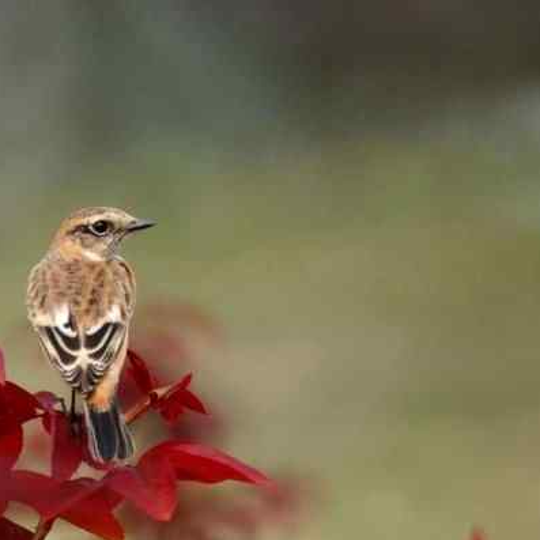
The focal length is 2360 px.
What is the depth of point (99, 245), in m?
1.362
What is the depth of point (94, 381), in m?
1.122
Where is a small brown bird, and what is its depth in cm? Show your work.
Position in the image: (87, 318)
Opposite edges: (82, 210), (98, 460)
Span in pixels = √((98 - 82)² + (460 - 210)²) = 251 px
Real span ≈ 12.6 cm
Depth = focal length · real span / span in pixels = 2360 · 12.6 / 251 = 118.5 cm
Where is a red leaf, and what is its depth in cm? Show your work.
Position in the image: (204, 464)
Opposite edges: (148, 450), (272, 483)
Span in pixels = √((272 - 148)² + (483 - 450)²) = 128 px
Real span ≈ 4.9 cm
Depth = focal length · real span / span in pixels = 2360 · 4.9 / 128 = 90.3 cm
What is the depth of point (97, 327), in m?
1.160
